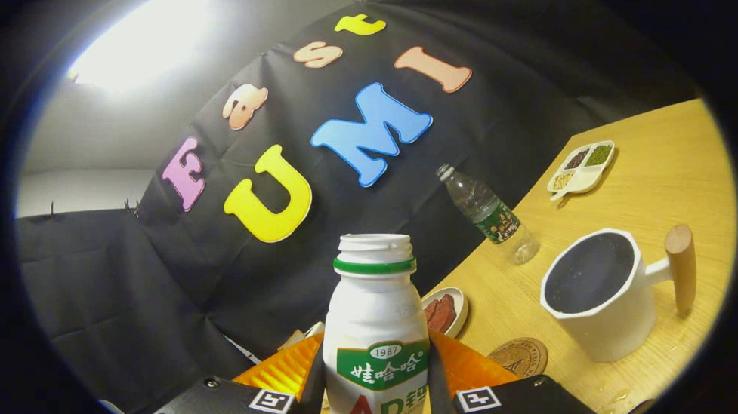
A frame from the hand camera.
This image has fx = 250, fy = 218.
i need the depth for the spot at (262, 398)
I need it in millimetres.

52 mm, roughly.

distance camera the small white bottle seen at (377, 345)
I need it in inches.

3.4 in, roughly.

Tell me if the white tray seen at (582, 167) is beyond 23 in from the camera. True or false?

False

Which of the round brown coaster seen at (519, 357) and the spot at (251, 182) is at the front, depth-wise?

I'd say the round brown coaster seen at (519, 357).

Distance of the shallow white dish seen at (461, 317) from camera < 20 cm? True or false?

False

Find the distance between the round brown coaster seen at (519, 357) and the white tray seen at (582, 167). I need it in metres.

I'd say 0.431 m.

